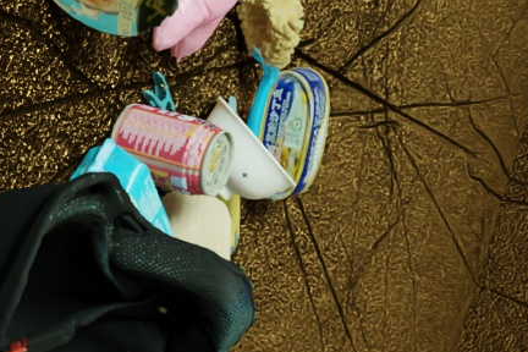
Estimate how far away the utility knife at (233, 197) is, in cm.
122.8
